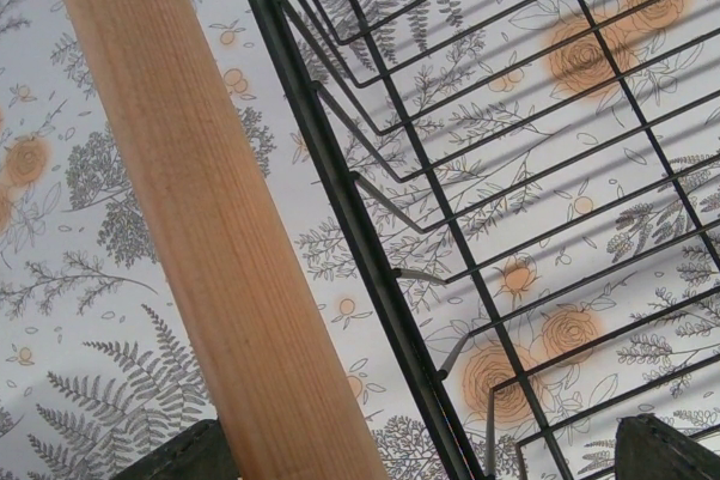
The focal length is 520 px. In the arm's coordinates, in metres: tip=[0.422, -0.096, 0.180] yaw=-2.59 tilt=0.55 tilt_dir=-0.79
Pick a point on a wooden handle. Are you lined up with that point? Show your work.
Wooden handle: pixel (301, 443)
Going straight down, the gripper lands at: (471, 357)
Gap right in the picture: about -0.016 m
Gap up in the picture: about 0.005 m (measured parallel to the ground, though from here the point appears below the landing spot)
Picture right, in the arm's axes = (cos(yaw), sin(yaw)) = (cos(-2.59), sin(-2.59)) = (-0.852, -0.524)
Picture up, in the arm's axes = (-sin(yaw), cos(yaw)) = (0.524, -0.852)
Move = gap right * picture right + gap up * picture up = -0.016 * (-0.852, -0.524) + 0.005 * (0.524, -0.852) = (0.016, 0.004) m
Goal = tip + move = (0.422, -0.096) + (0.016, 0.004) = (0.438, -0.092) m
Length of the move = sqrt(0.016^2 + 0.004^2) = 0.016 m
Lined up (within 0.02 m)? 0.016 < 0.02, so yes
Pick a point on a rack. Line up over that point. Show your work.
Rack: pixel (351, 70)
Going straight down, the gripper lands at: (471, 357)
Gap right in the picture: about -0.063 m
Gap up in the picture: about 0.156 m
Picture right, in the arm's axes = (cos(yaw), sin(yaw)) = (cos(-2.59), sin(-2.59)) = (-0.852, -0.524)
Picture up, in the arm's axes = (-sin(yaw), cos(yaw)) = (0.524, -0.852)
Move = gap right * picture right + gap up * picture up = -0.063 * (-0.852, -0.524) + 0.156 * (0.524, -0.852) = (0.135, -0.100) m
Goal = tip + move = (0.422, -0.096) + (0.135, -0.100) = (0.557, -0.196) m
Length of the move = sqrt(0.135^2 + (-0.100)^2) = 0.168 m
Lined up already (within 0.02 m)? 0.168 >= 0.02, so no
